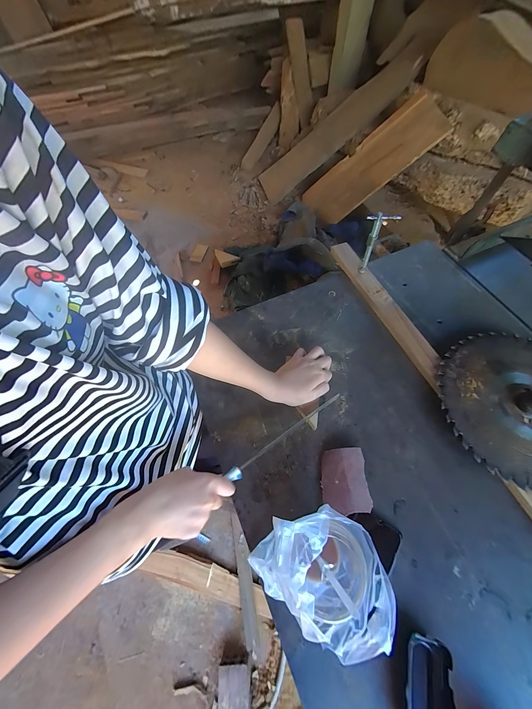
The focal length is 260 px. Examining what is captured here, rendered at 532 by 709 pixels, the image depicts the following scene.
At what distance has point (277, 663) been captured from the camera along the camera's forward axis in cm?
83.4

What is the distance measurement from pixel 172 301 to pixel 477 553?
0.549 metres

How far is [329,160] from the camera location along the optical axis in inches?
73.62

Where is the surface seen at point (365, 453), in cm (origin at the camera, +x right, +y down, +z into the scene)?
(17.2, 17.3, 44.9)

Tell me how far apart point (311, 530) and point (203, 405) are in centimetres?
29.1

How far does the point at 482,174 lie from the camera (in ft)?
4.159

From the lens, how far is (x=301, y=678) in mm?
328

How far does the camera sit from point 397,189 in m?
1.573

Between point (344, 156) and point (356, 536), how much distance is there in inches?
84.78

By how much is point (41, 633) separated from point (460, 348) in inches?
27.20

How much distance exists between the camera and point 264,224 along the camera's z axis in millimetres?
1700

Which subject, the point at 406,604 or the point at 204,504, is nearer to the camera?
the point at 204,504

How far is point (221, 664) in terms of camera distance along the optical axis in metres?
0.813

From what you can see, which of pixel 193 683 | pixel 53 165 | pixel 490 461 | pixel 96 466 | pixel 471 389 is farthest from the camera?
pixel 193 683

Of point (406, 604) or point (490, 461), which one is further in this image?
point (490, 461)

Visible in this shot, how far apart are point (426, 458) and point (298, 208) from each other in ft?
5.340

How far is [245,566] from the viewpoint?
36.83 inches

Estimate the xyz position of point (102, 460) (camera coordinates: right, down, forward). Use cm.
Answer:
(-19.3, 12.6, 30.4)

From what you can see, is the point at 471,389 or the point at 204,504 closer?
the point at 204,504

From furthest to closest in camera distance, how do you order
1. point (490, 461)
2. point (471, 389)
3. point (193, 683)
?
point (193, 683)
point (471, 389)
point (490, 461)

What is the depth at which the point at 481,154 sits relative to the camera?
1.286 metres

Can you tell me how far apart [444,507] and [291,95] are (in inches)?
105.51

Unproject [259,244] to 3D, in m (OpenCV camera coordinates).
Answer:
(-0.041, -0.695, 1.634)
